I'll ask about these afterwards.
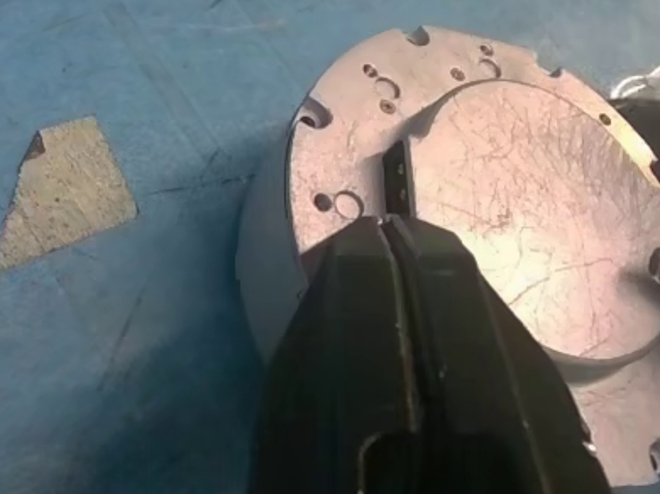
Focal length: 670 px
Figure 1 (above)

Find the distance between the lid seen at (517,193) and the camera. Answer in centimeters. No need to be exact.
I'd say 12 centimetres.
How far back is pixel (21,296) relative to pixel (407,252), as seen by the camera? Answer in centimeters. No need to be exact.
That's about 3 centimetres.
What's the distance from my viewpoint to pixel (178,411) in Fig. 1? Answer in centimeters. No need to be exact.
I'd say 12 centimetres.
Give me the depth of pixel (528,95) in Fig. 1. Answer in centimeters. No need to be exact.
It's about 14 centimetres away.
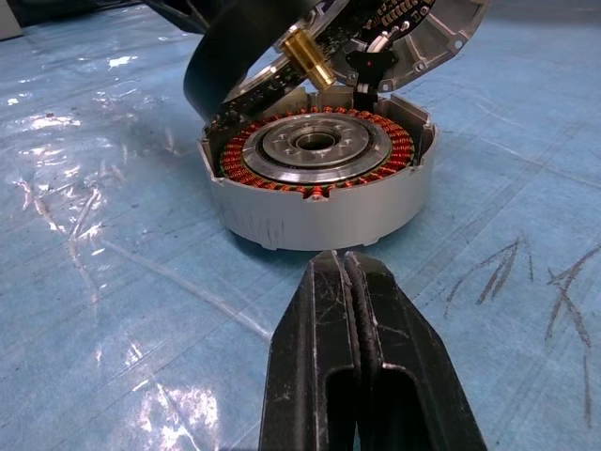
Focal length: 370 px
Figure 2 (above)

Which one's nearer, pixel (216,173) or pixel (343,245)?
That's pixel (343,245).
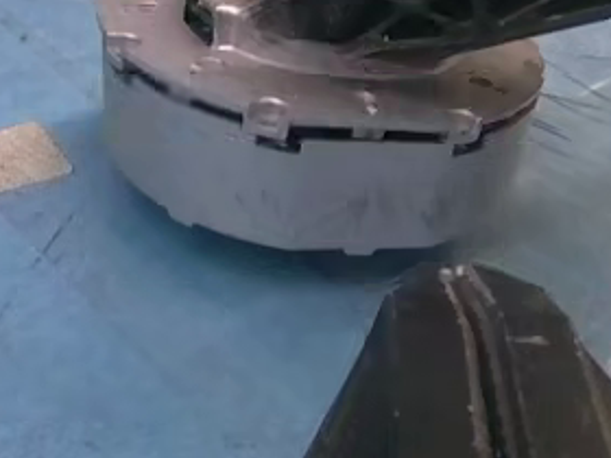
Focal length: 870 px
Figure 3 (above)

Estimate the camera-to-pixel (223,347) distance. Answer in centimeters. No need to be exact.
15 centimetres, roughly.
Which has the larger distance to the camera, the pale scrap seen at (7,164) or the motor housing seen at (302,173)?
The pale scrap, I'd say.
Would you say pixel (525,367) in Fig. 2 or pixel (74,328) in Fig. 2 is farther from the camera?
Pixel (74,328) in Fig. 2, it's more distant.
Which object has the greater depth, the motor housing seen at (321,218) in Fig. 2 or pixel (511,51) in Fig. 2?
Pixel (511,51) in Fig. 2.
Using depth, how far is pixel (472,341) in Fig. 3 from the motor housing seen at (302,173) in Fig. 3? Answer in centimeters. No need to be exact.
Just about 8 centimetres.
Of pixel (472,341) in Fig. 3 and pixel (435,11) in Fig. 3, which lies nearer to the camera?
It looks like pixel (472,341) in Fig. 3 is nearer.
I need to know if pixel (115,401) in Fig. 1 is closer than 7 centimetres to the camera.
no
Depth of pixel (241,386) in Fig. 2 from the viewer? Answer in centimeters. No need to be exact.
It's roughly 11 centimetres from the lens.
